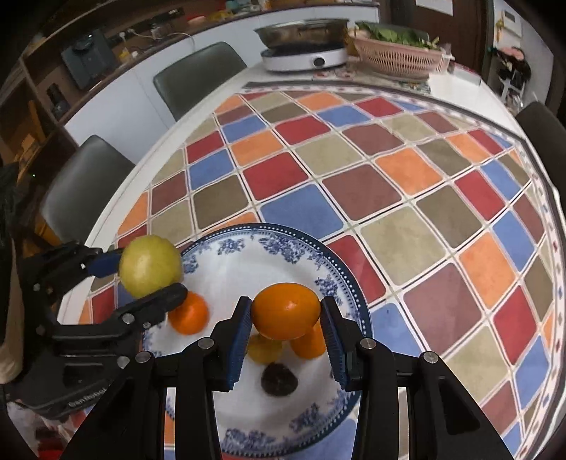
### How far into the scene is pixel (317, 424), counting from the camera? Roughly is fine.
It's about 0.12 meters away.

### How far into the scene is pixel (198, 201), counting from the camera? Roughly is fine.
It's about 0.27 meters away.

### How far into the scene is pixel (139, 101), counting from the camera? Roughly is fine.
It's about 0.64 meters away.

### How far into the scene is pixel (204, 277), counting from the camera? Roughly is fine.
It's about 0.21 meters away.

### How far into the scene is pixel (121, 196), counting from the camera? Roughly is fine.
It's about 0.34 meters away.

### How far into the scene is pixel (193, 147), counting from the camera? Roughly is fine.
It's about 0.34 meters away.

